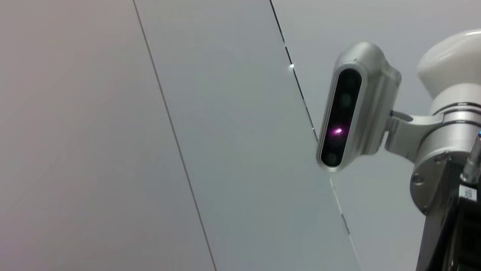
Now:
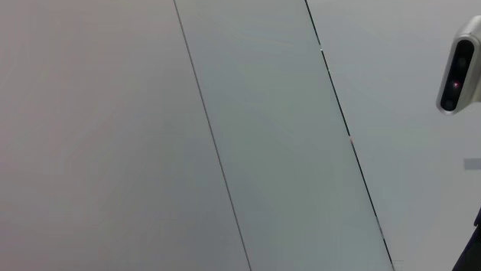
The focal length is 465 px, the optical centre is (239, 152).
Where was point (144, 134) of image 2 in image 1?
[101, 134]
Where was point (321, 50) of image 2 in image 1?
[285, 47]
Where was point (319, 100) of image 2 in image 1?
[284, 98]
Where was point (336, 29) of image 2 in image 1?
[299, 25]
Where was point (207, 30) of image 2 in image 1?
[168, 25]
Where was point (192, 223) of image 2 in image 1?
[154, 228]
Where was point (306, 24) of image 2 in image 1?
[269, 21]
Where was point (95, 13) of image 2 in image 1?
[46, 6]
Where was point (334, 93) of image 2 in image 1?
[299, 90]
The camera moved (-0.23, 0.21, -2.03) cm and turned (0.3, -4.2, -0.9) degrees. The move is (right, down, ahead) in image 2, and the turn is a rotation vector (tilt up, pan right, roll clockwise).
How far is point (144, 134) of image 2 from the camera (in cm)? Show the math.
Match in image 1: (101, 134)
Lens distortion: small
With the camera's turn undone = (101, 134) rotated by (-0.3, 4.2, 0.9) degrees = (138, 135)
Shift in x = 138 - 144 = -6 px, too small to triangulate
Depth ~ 56.3 cm
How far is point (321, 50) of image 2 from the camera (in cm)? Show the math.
Match in image 1: (285, 47)
Lens distortion: small
With the camera's turn undone = (285, 47) rotated by (-0.3, 4.2, 0.9) degrees = (321, 50)
Shift in x = 321 - 321 = 0 px, too small to triangulate
Depth ~ 85.1 cm
